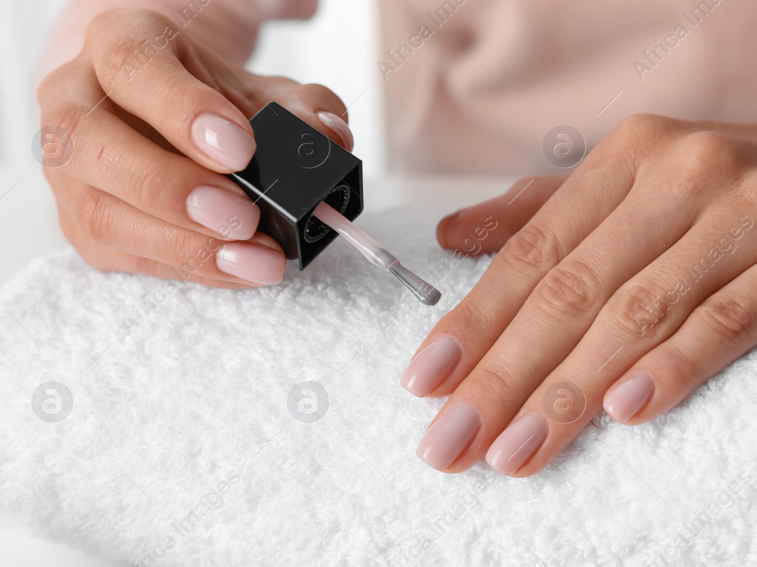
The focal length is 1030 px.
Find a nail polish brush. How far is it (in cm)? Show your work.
Pixel: (376, 253)
Edges: (317, 206), (437, 301)
Size in the image = √((437 − 317)² + (301 − 206)²) = 153 px
Physical size ≈ 3.3 cm
Depth = focal length × physical size / size in the image = 1030 × 3.3 / 153 = 22.2 cm
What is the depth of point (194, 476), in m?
0.213
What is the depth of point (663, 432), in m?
0.201
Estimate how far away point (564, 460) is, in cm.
20.5
